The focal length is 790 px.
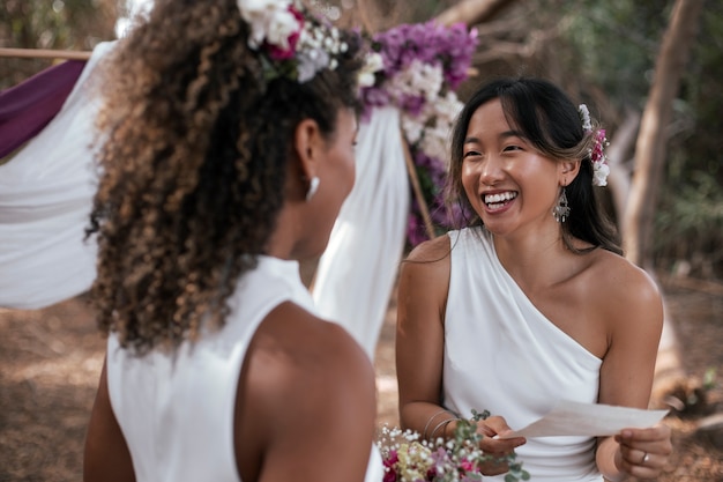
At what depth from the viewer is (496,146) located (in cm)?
222

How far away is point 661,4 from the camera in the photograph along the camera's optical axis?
388 inches

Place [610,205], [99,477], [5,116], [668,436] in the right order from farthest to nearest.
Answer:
[610,205] > [5,116] > [668,436] > [99,477]

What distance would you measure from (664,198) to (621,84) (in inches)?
73.6

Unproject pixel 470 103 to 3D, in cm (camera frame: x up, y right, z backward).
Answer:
(40, 32, -231)

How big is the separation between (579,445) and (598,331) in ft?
1.07

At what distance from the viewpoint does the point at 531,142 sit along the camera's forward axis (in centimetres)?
218

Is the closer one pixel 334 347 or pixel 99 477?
pixel 334 347

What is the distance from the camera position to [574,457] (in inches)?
87.7

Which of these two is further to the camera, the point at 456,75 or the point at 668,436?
the point at 456,75

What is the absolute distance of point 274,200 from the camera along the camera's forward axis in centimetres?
121

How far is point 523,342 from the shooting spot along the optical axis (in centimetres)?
226

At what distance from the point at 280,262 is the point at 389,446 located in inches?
29.2

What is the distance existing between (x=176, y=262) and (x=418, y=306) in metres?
1.20

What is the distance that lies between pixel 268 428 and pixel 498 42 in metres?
8.21

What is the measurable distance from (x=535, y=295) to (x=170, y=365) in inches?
53.1

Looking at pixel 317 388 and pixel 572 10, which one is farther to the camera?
pixel 572 10

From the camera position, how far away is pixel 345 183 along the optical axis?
1322mm

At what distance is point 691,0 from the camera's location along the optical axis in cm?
542

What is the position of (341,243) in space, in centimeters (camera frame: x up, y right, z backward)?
(-1, -11, -434)

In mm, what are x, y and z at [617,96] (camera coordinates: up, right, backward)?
(2048, 3630, -11234)

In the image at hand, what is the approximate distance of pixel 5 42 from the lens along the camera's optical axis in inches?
281

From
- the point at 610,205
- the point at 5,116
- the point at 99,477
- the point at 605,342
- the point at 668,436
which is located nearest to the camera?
the point at 99,477
